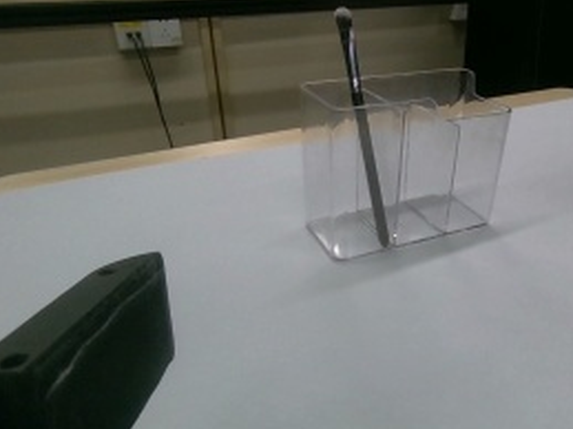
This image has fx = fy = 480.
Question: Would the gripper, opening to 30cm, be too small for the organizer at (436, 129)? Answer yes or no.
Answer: no

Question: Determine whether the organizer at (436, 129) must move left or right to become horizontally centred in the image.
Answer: left

